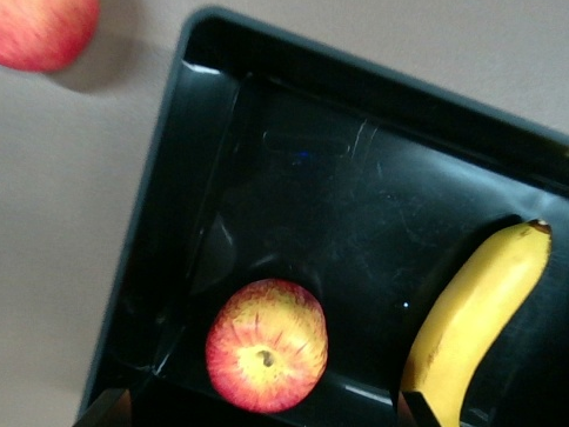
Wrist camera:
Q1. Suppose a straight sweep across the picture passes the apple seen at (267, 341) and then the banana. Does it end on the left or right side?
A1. Right

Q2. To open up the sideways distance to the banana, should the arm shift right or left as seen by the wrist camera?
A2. Left

